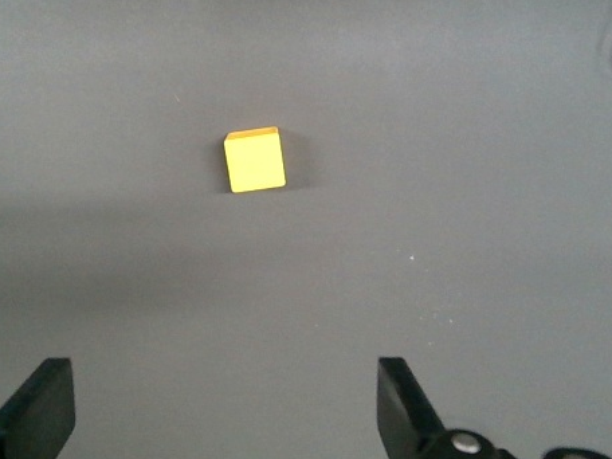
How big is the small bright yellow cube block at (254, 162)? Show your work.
Real span ≈ 5.4 cm
Edge pixels: (250, 131), (258, 189)
Span in the image = √((258 − 250)² + (189 − 131)²) = 59 px
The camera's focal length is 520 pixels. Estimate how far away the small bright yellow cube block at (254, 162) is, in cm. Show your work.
Depth = focal length × real span ÷ span in the image = 520 × 5.4 ÷ 59 = 47.6 cm
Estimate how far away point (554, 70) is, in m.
0.500
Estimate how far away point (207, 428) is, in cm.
60.2
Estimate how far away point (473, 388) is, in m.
0.583
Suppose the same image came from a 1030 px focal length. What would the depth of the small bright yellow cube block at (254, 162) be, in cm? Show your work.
Depth = focal length × real span ÷ span in the image = 1030 × 5.4 ÷ 59 = 94.3 cm
